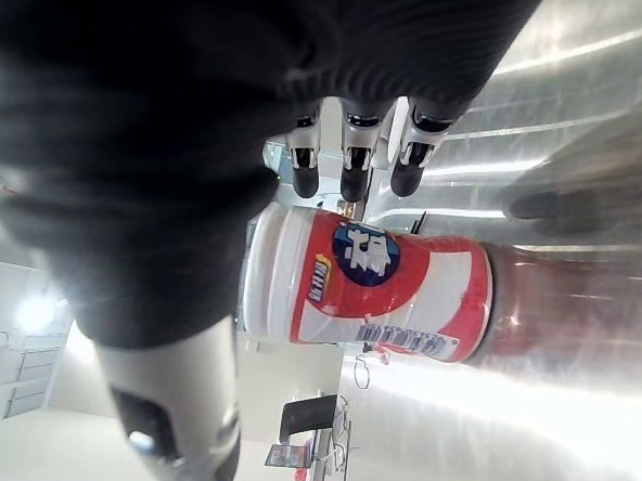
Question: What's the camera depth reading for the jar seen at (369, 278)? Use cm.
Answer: 12.4 cm

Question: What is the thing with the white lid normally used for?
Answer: It is normally used for storing small items, such as gum or sweets.

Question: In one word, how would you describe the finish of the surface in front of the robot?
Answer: Shiny

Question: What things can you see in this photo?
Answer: A red and white container with a white lid, black and silver robot fingers, a shiny surface, and a dark screen in the background.

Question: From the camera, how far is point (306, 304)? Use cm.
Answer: 11.6 cm

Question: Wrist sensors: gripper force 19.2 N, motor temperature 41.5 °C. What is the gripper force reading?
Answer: The gripper force reading is 19.2 N.

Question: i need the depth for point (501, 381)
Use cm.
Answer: 14.2 cm

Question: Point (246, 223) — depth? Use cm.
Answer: 6.1 cm

